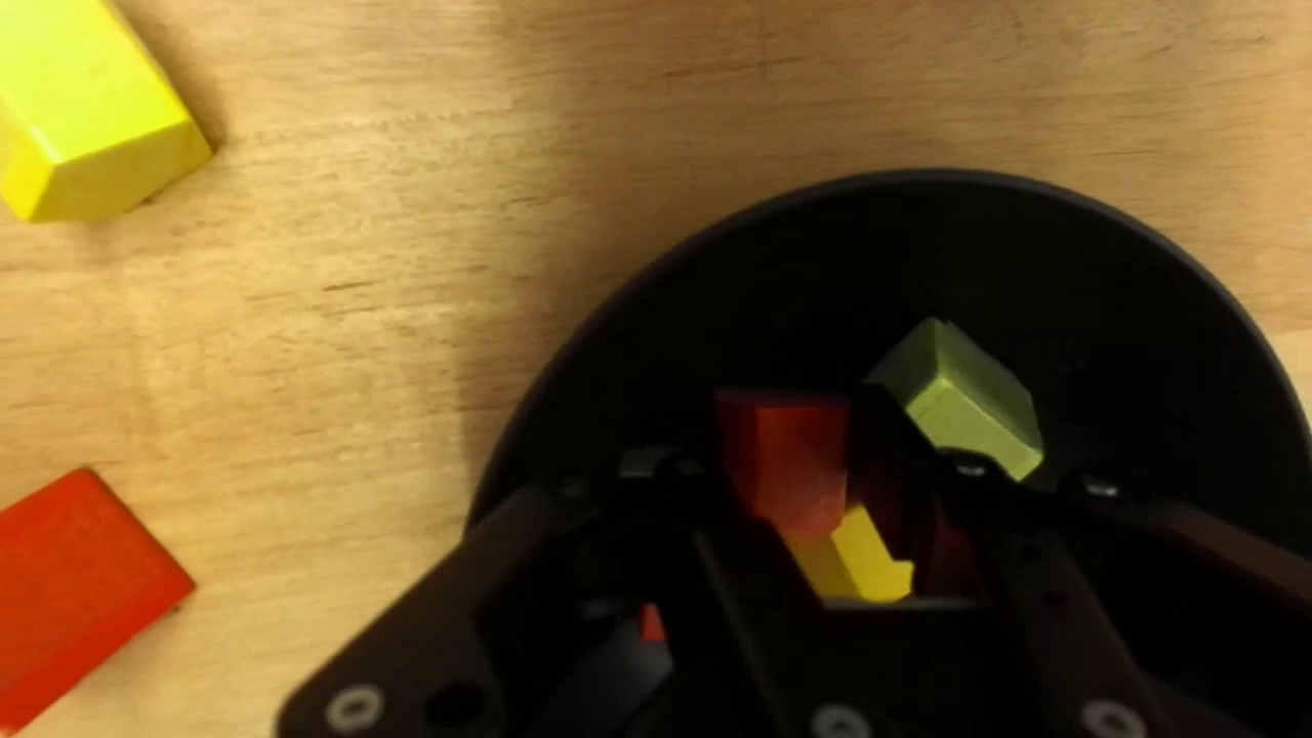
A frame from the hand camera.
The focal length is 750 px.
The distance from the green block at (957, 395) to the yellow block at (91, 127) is 0.178m.
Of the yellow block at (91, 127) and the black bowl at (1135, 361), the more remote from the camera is the black bowl.
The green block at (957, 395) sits 0.159m from the camera.
